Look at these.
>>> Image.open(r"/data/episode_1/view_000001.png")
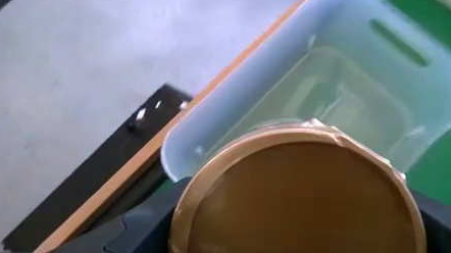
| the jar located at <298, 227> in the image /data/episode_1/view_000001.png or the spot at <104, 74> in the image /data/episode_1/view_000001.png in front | The jar located at <298, 227> in the image /data/episode_1/view_000001.png |
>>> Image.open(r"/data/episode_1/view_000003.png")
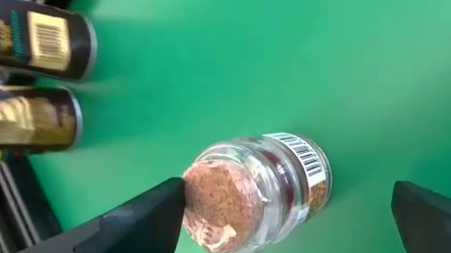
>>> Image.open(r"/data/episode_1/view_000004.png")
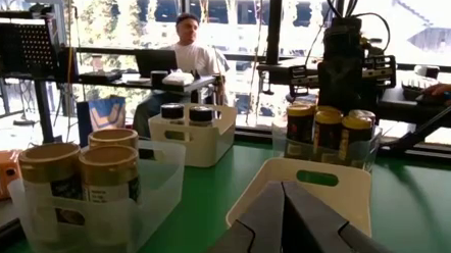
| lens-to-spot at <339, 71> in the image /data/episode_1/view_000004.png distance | 534 millimetres |
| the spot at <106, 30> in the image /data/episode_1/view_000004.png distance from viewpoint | 3297 millimetres |
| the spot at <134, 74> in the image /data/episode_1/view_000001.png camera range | 1266 millimetres |
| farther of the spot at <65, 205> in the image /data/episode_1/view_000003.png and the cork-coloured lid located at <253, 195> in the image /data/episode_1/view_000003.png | The spot at <65, 205> in the image /data/episode_1/view_000003.png |
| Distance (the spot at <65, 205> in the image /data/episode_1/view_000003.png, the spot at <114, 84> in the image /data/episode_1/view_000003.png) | 106 millimetres |
